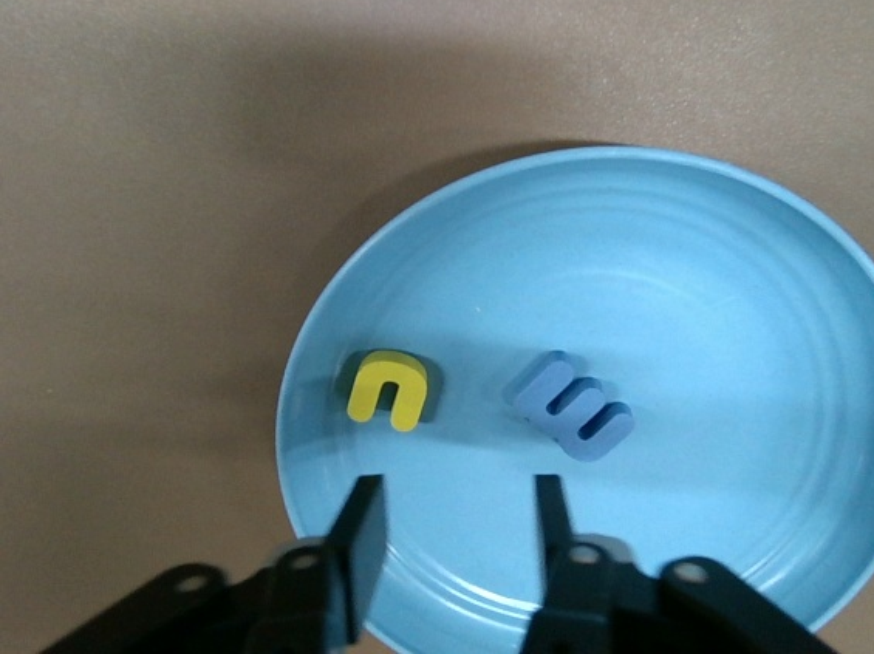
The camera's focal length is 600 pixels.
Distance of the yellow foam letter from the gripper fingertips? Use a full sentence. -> The distance separating the yellow foam letter from the fingertips is 2 inches.
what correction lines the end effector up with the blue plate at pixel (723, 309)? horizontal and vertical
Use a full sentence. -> Relative to where the gripper currently aims, the blue plate lies 3 inches to the right and 2 inches up.
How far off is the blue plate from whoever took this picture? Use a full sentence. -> The estimated depth of the blue plate from the camera is 7 inches.
